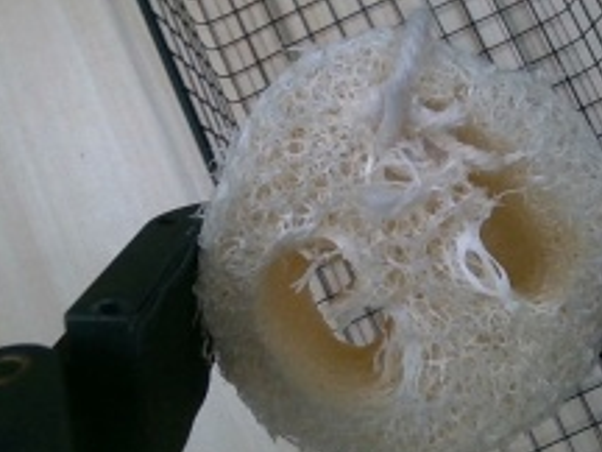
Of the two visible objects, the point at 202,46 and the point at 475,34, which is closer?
the point at 475,34

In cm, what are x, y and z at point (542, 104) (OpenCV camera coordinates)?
(2.9, -1.5, 7.0)

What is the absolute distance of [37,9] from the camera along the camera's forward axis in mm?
280

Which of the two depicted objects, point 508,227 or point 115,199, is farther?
point 115,199

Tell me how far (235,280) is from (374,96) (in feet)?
0.09

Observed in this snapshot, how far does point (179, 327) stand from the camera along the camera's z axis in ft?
0.26

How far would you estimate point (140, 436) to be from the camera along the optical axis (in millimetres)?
71

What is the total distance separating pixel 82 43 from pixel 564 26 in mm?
211

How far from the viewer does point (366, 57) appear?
0.232ft

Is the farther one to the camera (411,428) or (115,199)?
(115,199)

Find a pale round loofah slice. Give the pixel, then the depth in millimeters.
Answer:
(413, 241), 69 millimeters

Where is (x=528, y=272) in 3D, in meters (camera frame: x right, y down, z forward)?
(0.028, 0.006, 0.072)

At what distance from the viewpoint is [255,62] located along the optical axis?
10.34 inches

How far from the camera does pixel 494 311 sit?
0.07 metres

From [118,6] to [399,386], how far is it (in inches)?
9.93

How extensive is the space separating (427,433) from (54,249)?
0.24 meters

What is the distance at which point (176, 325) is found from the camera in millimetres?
78

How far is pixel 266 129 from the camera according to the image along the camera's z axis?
0.07 meters
